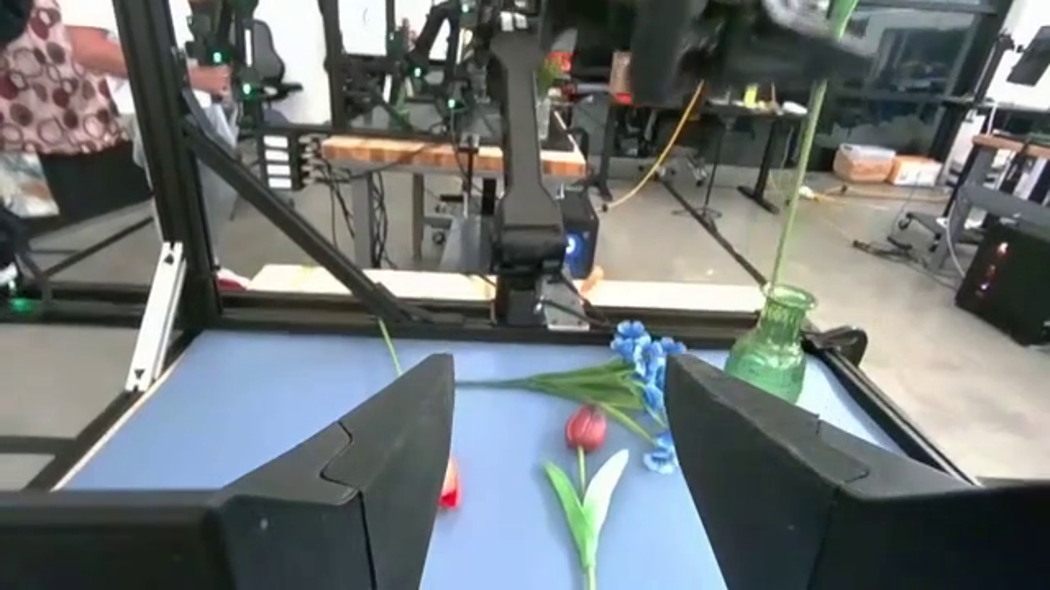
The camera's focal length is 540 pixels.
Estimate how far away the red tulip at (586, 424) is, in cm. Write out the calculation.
Physical size: about 3.8 cm
Edge pixels: (586, 407), (586, 451)
Size in the image = 451 - 407 = 44 px
Distance from the camera = focal length * physical size / size in the image = 540 * 3.8 / 44 = 46.6 cm
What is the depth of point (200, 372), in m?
0.532
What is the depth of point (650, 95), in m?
0.276
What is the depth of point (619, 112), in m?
4.303
